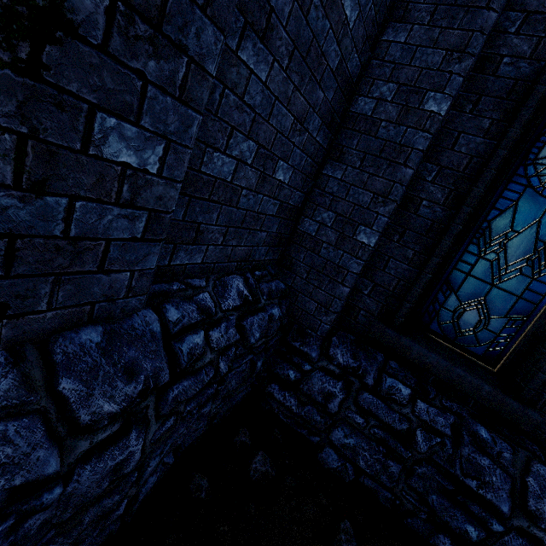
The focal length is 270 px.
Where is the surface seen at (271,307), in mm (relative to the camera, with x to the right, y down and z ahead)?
(-15, 412, 3256)

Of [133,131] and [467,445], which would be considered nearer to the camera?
[133,131]

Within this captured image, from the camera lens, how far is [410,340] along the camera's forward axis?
3.20 meters

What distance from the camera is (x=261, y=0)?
1.74m

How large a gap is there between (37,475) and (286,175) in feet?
9.53

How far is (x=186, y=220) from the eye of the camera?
2125 mm

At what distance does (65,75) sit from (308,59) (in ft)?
6.91

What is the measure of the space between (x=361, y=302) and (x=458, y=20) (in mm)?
3068

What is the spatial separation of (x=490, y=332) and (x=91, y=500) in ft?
13.1

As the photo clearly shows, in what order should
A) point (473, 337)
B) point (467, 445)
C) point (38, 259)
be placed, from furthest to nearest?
point (473, 337) → point (467, 445) → point (38, 259)

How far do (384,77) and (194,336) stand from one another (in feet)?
11.0

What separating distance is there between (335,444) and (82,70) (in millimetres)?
3690

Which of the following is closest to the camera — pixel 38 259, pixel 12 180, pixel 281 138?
pixel 12 180

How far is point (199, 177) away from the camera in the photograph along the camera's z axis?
6.63 ft

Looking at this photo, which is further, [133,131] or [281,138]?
[281,138]

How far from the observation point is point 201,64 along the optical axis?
1.32m

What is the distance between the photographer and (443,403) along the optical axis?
3.12m

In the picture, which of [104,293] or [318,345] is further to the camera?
[318,345]

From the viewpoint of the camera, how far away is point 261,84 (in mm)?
2078

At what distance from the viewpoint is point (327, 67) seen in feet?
8.70

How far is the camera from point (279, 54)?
6.81 ft

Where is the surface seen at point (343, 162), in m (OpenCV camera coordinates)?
(0.84, -1.33, 3.28)

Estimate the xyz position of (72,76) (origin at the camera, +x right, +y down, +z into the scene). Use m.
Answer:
(-0.71, -0.70, 0.97)
